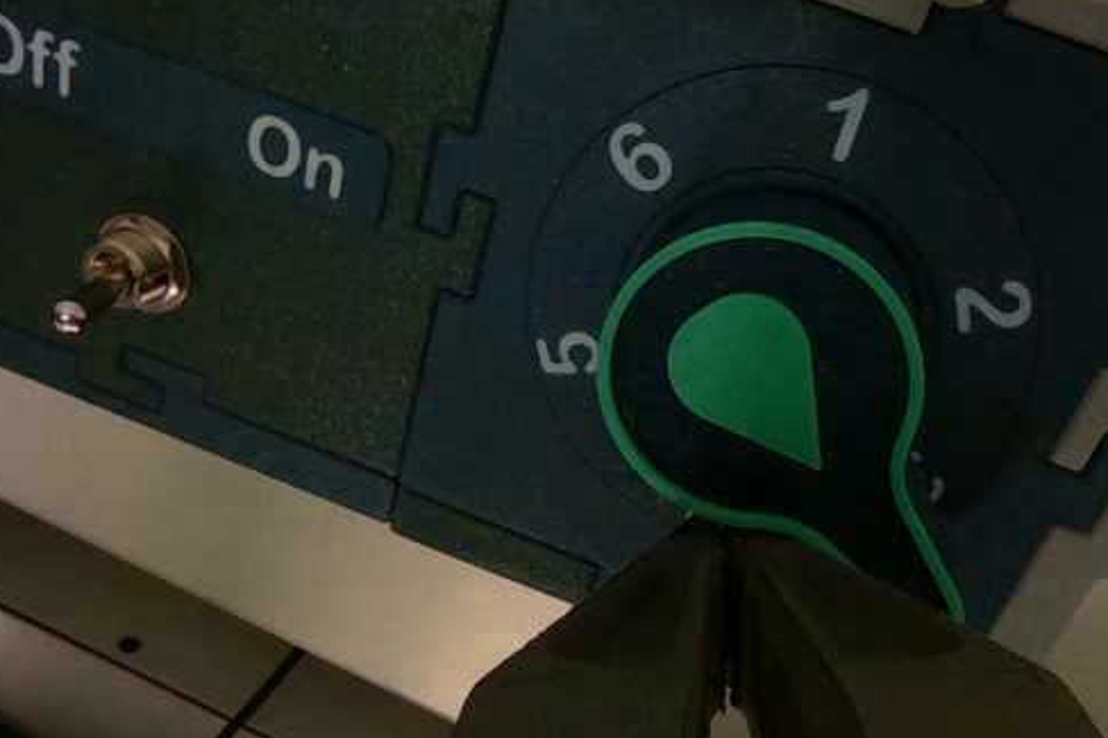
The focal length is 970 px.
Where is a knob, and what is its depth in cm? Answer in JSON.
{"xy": [135, 278], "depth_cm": 15.3}
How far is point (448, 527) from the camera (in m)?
0.167
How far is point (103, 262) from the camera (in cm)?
15.4
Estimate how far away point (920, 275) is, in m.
0.133
